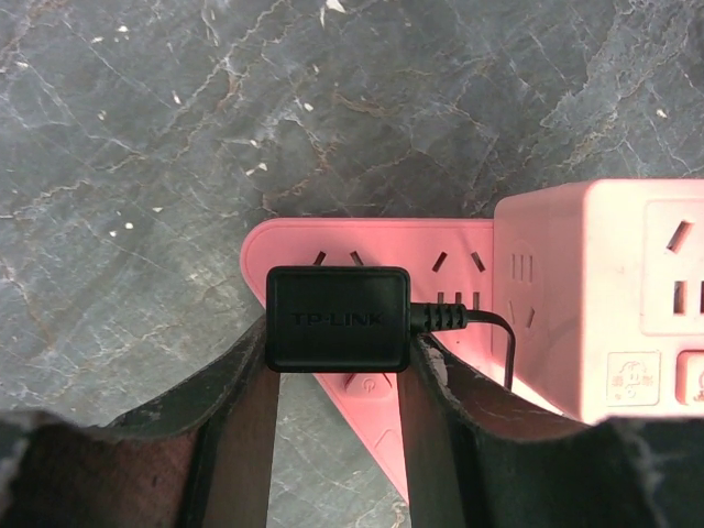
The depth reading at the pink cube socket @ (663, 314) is 109 millimetres.
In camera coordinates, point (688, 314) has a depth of 109 millimetres.
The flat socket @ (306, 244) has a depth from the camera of 161 millimetres.
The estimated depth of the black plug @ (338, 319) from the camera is 114 millimetres.
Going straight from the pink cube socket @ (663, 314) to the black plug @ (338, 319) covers 75 millimetres.
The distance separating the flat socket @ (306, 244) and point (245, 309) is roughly 63 millimetres.
